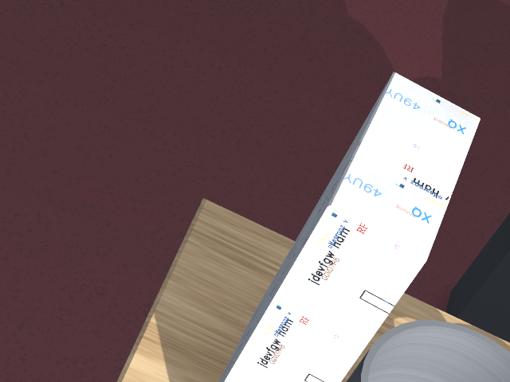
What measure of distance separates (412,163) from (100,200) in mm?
1457

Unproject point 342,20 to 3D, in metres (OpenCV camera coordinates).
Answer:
(0.164, -0.320, 2.400)

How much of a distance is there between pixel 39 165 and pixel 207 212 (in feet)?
4.22

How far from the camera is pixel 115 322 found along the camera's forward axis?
1763mm

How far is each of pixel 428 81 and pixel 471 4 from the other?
303mm

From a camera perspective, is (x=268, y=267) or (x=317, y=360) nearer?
(x=317, y=360)

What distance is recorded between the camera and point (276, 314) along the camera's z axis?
485mm

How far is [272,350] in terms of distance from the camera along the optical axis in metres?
0.50

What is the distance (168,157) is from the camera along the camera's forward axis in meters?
2.01

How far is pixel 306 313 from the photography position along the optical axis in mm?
479

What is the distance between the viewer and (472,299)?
6.121 ft

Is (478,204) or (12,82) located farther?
(478,204)

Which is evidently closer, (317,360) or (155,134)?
(317,360)

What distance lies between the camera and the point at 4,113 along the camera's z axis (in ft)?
6.39

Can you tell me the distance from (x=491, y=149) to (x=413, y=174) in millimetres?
1868

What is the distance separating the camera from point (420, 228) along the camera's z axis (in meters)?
0.45

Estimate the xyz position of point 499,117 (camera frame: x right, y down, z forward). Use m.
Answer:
(0.452, -0.136, 2.368)
